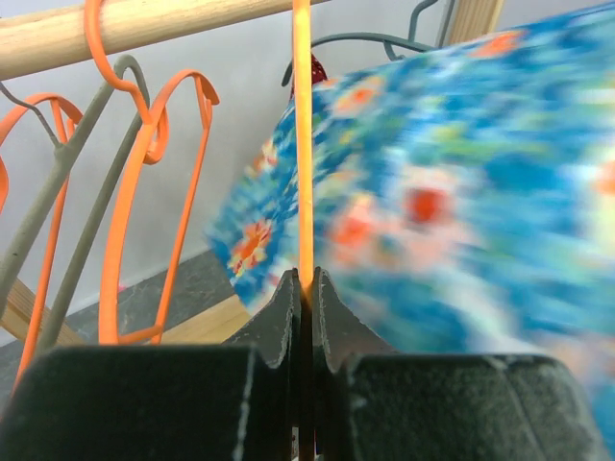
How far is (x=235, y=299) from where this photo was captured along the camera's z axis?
0.721 m

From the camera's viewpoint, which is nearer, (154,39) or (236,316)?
(154,39)

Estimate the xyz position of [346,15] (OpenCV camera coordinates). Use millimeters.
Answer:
(57, -367, 635)

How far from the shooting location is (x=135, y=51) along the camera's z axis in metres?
0.491

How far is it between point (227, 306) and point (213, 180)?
0.242 m

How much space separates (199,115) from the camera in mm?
608

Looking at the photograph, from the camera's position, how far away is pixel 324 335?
0.273 feet

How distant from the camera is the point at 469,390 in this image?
33 millimetres

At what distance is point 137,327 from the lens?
2.274 feet

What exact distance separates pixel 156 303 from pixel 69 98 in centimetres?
39.3

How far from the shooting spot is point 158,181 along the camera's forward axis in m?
0.647

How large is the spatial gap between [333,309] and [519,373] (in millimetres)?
70

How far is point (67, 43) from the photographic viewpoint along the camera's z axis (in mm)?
209

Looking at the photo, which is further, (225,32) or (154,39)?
(225,32)

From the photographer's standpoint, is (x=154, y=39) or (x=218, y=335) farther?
(x=218, y=335)

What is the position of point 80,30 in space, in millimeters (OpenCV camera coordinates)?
(-131, -114, 210)

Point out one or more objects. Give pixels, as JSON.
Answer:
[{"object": "skirt", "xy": [480, 192]}]

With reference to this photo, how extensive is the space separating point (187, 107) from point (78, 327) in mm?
454
